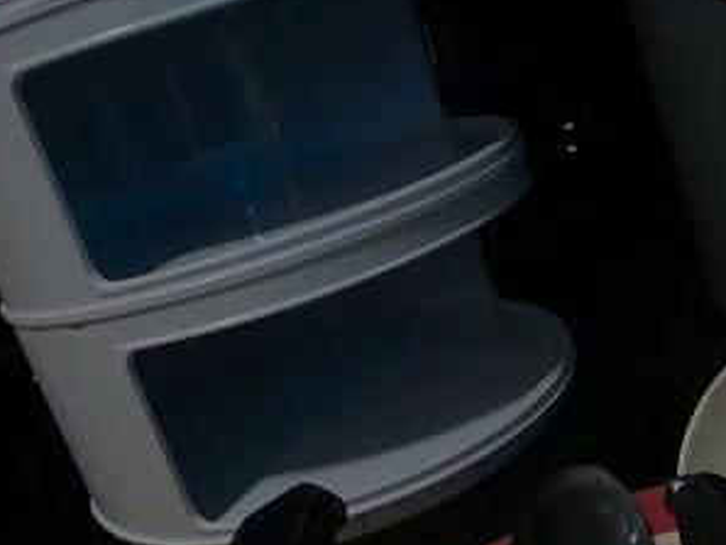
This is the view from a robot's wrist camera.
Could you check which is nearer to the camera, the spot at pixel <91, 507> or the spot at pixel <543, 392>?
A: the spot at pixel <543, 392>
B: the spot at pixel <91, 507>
A
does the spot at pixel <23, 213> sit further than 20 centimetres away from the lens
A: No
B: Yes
B
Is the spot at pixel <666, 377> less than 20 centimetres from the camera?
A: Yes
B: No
B
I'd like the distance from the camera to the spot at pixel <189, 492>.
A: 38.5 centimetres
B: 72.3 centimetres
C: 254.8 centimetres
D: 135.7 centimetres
A
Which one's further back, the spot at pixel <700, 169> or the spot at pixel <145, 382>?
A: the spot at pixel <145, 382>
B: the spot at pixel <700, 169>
B
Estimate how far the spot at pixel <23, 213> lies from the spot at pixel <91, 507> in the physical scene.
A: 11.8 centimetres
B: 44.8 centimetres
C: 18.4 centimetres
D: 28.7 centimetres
C
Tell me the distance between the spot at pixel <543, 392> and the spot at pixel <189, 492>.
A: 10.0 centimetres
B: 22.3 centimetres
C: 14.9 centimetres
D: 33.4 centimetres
C
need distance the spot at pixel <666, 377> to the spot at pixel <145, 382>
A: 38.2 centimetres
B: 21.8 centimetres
B
